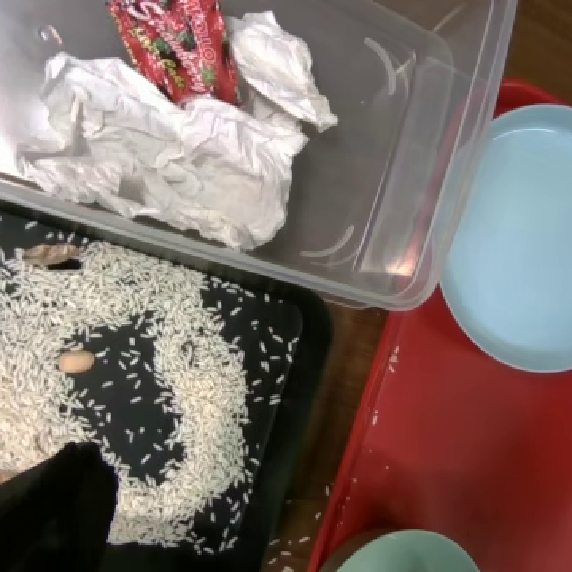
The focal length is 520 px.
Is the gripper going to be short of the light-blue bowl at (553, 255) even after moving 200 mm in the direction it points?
yep
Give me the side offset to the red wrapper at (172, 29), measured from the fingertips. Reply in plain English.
100 mm to the left, roughly.
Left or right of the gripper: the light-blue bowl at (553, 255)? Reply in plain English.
Right!
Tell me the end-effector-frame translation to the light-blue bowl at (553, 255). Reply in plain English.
The gripper should go 140 mm to the right, 72 mm down and 279 mm forward.
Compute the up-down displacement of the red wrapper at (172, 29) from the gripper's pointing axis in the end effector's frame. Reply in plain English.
Should be 76 mm up.
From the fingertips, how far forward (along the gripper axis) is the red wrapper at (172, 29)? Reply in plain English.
I'd say 231 mm.
